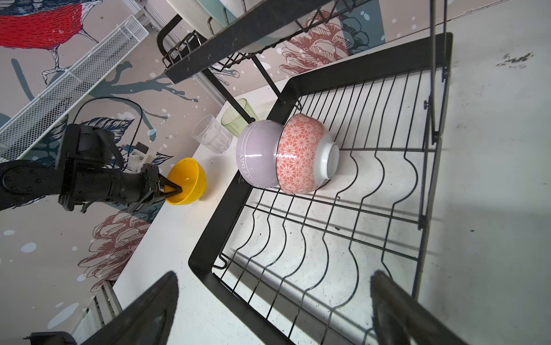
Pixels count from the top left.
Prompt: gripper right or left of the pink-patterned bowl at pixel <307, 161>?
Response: left

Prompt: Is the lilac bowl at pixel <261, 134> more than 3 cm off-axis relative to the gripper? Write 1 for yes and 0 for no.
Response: 0

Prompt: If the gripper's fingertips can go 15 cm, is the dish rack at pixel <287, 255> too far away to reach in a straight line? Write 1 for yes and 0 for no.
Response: 1

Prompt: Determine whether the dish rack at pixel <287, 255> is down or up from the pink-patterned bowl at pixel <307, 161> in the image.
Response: down

